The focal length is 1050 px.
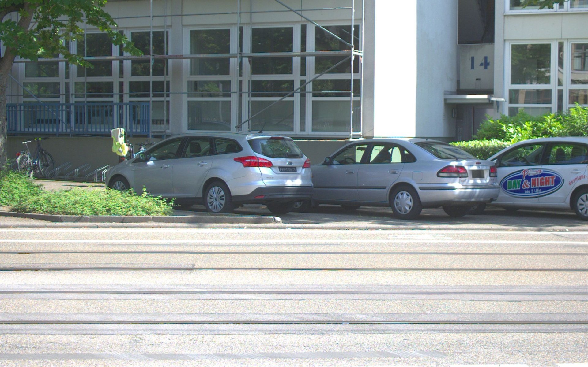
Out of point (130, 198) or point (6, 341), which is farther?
point (130, 198)

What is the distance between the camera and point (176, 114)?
1118 inches

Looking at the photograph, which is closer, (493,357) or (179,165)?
(493,357)

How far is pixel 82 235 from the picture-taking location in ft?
49.4

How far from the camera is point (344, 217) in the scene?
18.5 meters

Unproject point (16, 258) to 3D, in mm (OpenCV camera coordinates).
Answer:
(-3174, 901, 12071)

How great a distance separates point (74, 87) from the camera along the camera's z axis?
98.6 feet

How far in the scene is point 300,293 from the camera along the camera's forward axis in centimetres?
972

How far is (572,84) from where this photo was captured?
36.5 meters

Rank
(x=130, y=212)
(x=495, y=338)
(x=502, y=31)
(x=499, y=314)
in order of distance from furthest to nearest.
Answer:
(x=502, y=31) → (x=130, y=212) → (x=499, y=314) → (x=495, y=338)

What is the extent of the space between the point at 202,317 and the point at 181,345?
945 millimetres

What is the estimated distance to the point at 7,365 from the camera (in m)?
7.00

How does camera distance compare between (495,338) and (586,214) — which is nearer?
(495,338)

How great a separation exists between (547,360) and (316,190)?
11.1 meters

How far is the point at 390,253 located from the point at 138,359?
6030mm

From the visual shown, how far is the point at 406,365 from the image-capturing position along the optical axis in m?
7.00

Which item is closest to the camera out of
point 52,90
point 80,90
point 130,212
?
point 130,212

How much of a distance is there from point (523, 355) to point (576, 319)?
57.0 inches

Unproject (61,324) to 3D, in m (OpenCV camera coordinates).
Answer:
(-1.80, 1.12, 8.15)

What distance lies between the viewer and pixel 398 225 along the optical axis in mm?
16978

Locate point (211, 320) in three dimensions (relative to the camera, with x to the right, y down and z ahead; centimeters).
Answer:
(-64, 111, 835)

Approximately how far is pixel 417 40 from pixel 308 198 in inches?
453

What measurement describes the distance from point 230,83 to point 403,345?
23.4 meters
